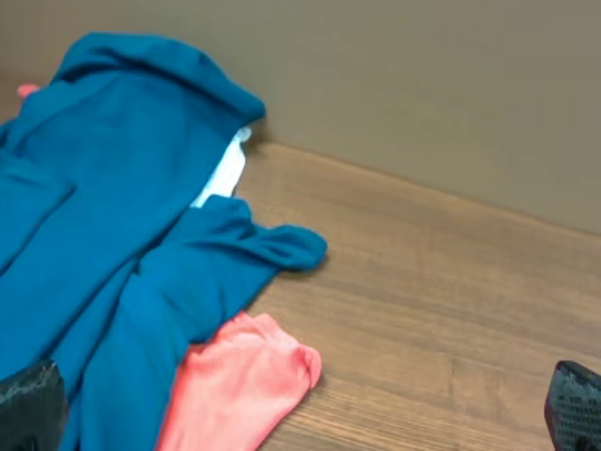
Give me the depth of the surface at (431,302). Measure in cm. 44.4
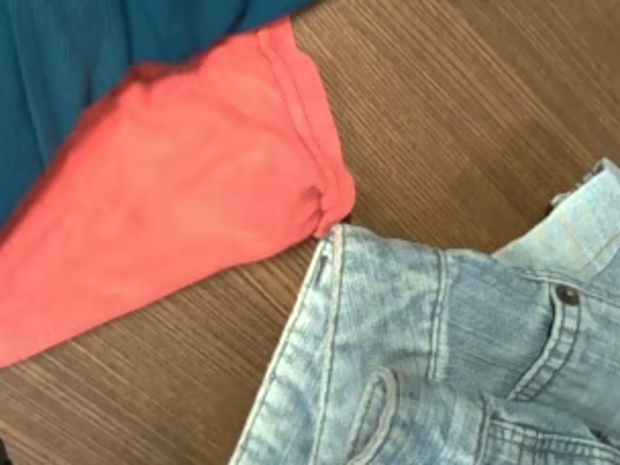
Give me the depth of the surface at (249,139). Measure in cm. 22.8
